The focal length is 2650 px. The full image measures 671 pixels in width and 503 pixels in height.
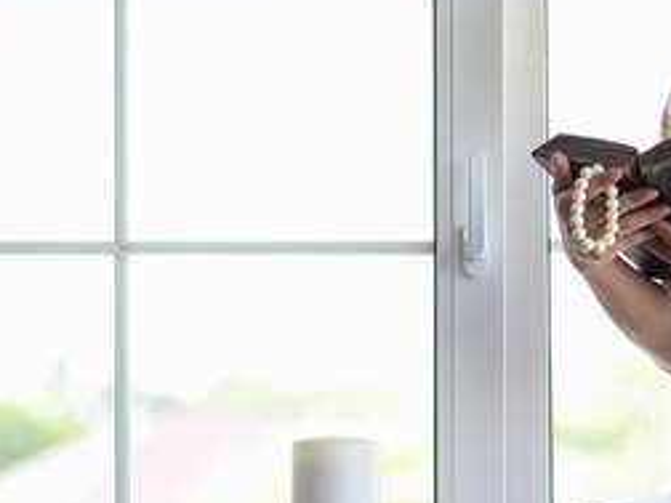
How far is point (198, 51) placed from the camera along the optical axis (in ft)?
13.0

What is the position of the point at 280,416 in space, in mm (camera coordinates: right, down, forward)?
(-81, 245, 3950)

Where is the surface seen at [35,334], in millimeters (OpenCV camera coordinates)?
(-440, 121, 3933)

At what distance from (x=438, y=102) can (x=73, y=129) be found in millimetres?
551

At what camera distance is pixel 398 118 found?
3.93 m

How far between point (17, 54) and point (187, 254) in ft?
1.31

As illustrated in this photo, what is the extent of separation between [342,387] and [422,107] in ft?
1.41

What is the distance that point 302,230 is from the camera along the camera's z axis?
12.9ft

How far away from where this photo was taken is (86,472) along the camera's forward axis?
390 cm

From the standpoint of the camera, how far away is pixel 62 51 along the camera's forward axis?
13.1 feet

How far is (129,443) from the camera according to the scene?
390cm

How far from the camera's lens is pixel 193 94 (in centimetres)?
397

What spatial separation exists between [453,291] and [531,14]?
429 mm

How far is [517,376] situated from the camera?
3.84 meters

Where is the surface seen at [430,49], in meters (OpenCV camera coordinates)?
(0.14, -0.30, 3.92)

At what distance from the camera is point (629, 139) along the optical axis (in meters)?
3.91

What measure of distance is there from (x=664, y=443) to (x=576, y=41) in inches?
24.1

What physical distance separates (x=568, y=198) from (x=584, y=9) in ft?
2.72
